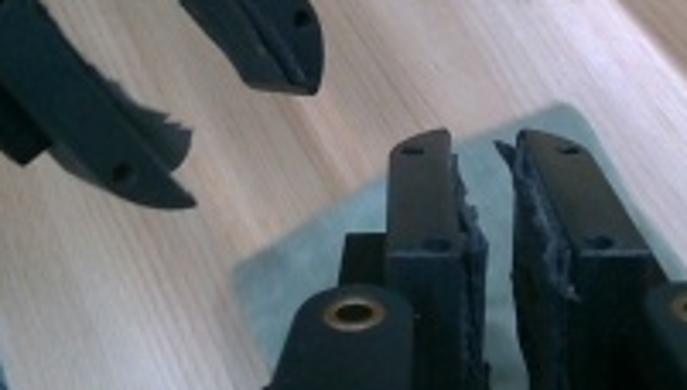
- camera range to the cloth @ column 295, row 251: 17.7 cm.
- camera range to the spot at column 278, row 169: 18.6 cm.
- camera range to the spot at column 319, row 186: 18.3 cm.
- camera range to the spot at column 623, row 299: 7.0 cm.
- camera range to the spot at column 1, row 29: 9.3 cm.
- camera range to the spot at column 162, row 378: 17.2 cm.
